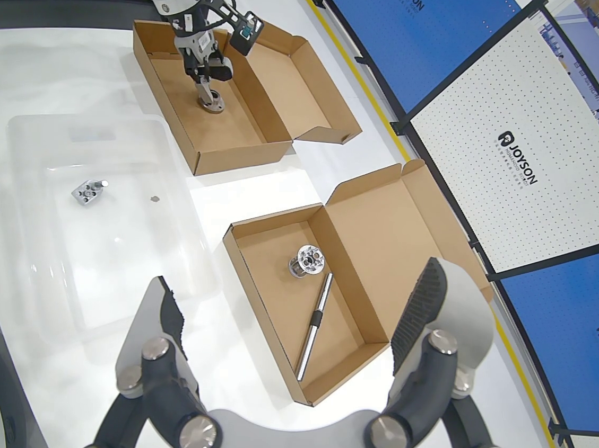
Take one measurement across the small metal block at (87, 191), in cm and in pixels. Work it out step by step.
Real span ≈ 4.6 cm
Opposite edges: (77, 200), (102, 180)
Apparent span = √((102 − 77)² + (200 − 180)²) = 32 px
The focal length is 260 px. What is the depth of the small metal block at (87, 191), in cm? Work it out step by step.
Distance = focal length × real span / apparent span = 260 × 4.6 / 32 = 37.4 cm
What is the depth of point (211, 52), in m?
0.46
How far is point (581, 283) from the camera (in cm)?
145.0
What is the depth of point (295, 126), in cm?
57.4
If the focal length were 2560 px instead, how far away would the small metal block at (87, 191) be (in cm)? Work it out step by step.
Distance = focal length × real span / apparent span = 2560 × 4.6 / 32 = 368.0 cm
